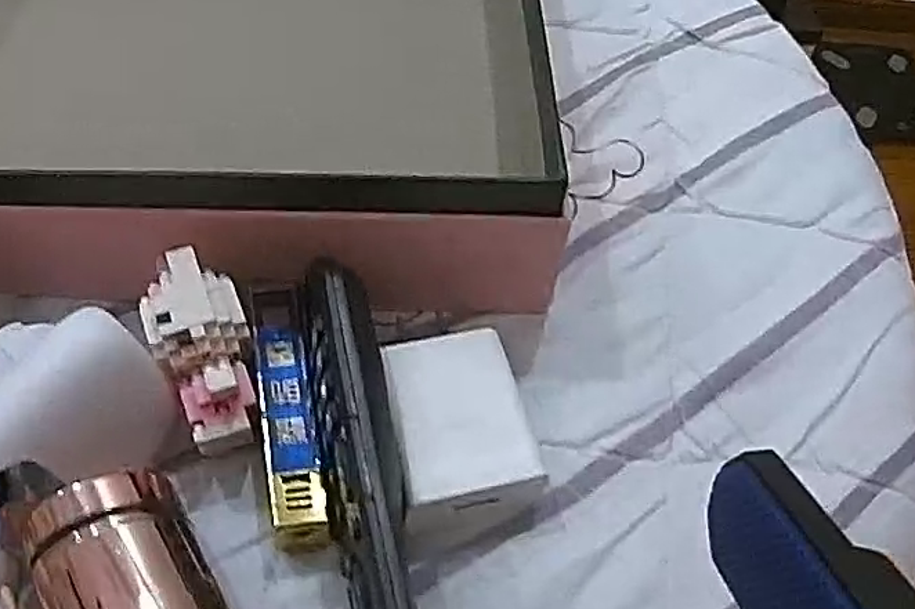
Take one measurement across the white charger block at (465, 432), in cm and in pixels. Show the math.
Physical span ~ 5.7 cm
Opposite edges: (453, 333), (479, 532)
Apparent span = sqrt((479 - 453)**2 + (532 - 333)**2) = 201 px
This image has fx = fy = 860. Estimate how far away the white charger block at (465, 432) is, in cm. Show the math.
Distance from the camera = focal length * physical span / apparent span = 860 * 5.7 / 201 = 24.4 cm
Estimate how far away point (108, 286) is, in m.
0.27
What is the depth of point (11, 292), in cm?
27.6
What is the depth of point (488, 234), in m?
0.24
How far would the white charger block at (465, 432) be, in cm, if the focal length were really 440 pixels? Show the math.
Distance from the camera = focal length * physical span / apparent span = 440 * 5.7 / 201 = 12.5 cm
